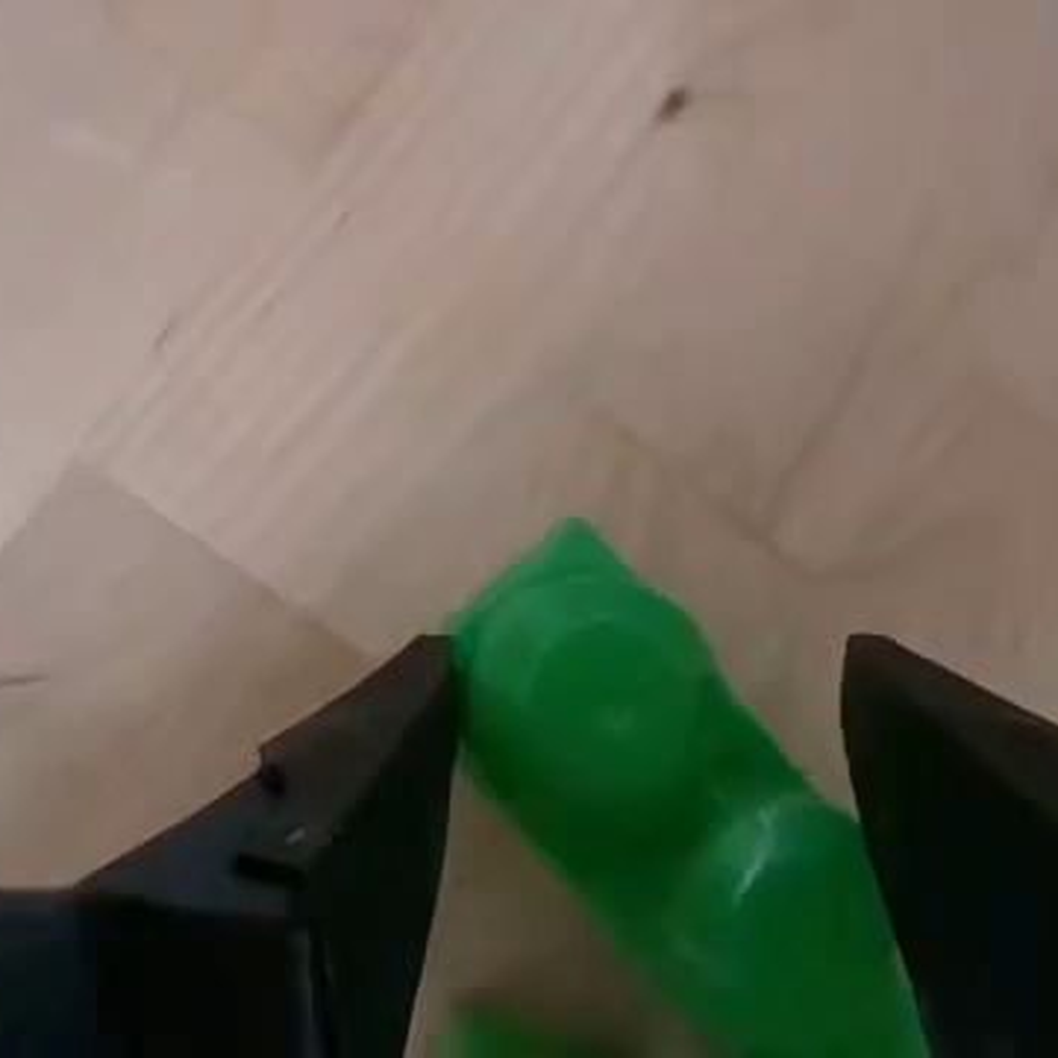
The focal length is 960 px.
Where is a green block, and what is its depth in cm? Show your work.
Pixel: (621, 753)
Opposite edges: (594, 913), (781, 756)
Size in the image = sqrt((781 - 594)**2 + (913 - 756)**2) = 244 px
Actual size ~ 2.7 cm
Distance = focal length * actual size / size in the image = 960 * 2.7 / 244 = 10.6 cm
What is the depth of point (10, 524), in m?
0.114
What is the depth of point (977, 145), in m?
0.137
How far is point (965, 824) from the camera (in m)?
0.077
